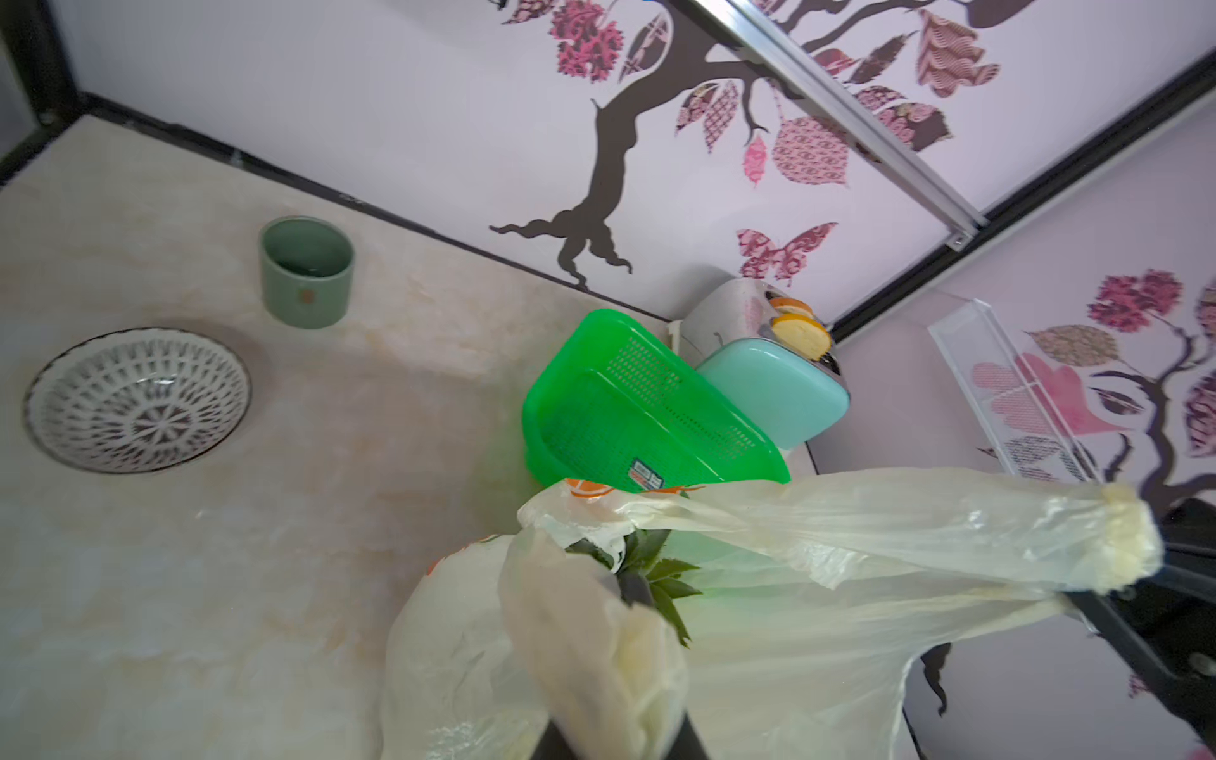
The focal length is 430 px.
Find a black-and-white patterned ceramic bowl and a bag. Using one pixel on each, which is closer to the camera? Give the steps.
Black-and-white patterned ceramic bowl: at (141, 397), depth ≈ 34.2 cm
Bag: at (859, 568), depth ≈ 23.6 cm
Compare the depths: 23.6 < 34.2
Closer: bag
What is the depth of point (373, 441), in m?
0.438
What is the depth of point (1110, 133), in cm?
62.2
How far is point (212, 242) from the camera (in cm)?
44.9
